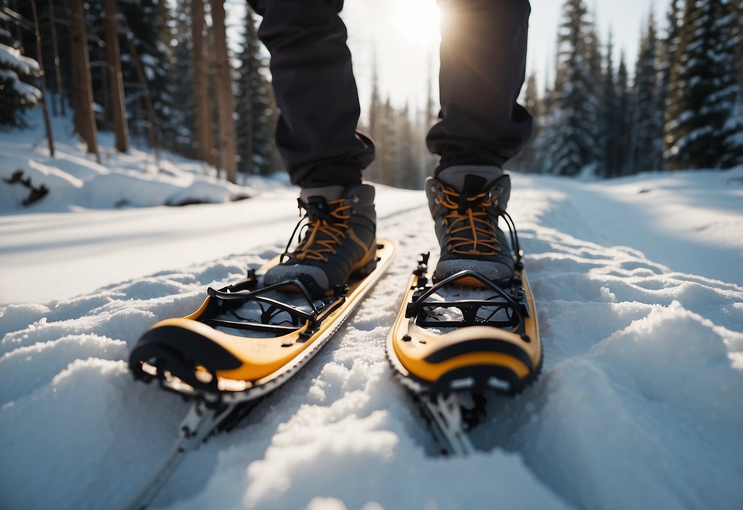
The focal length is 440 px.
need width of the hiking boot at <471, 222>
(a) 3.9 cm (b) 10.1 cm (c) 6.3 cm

(b)

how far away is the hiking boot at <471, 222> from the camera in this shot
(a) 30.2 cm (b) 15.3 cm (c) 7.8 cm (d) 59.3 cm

(d)

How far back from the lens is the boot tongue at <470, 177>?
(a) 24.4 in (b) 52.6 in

(a)

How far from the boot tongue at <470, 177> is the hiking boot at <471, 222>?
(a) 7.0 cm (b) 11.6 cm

(a)

